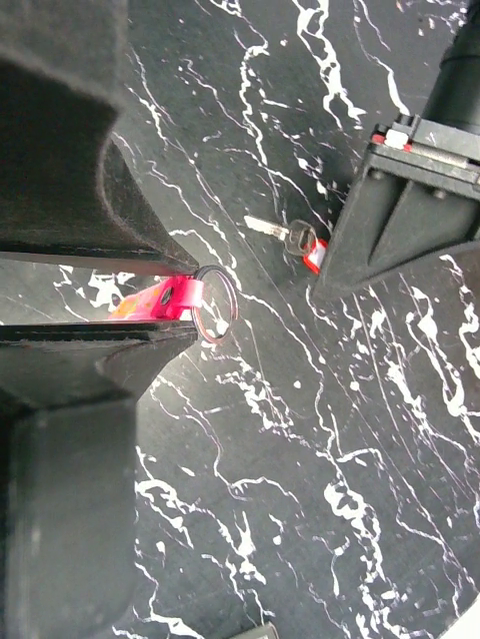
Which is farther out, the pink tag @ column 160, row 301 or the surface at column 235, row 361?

the surface at column 235, row 361

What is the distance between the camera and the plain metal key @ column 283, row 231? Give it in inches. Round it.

roughly 11 inches

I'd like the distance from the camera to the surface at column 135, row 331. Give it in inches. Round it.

roughly 4 inches

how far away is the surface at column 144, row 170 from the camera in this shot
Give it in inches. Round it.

roughly 10 inches

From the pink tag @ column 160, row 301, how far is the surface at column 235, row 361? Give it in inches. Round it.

roughly 6 inches

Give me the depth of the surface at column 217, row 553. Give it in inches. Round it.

roughly 12 inches

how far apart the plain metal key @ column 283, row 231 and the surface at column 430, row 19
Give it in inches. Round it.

roughly 8 inches

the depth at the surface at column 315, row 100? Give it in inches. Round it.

roughly 11 inches

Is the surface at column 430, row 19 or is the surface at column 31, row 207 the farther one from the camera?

the surface at column 430, row 19

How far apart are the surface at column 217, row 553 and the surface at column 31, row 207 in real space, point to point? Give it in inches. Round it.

roughly 12 inches

